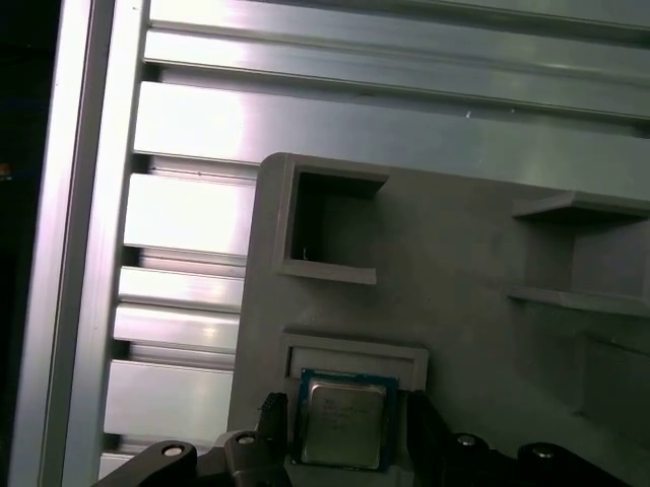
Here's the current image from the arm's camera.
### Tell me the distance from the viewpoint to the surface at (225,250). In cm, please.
Depth: 17.2 centimeters.

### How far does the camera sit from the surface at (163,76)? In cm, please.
17.5 centimeters.

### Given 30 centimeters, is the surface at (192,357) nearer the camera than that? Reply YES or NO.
YES

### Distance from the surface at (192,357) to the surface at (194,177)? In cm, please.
7.8 centimeters

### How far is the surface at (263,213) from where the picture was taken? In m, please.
The camera is 0.166 meters from the surface at (263,213).

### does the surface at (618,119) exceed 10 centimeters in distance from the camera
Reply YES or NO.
YES

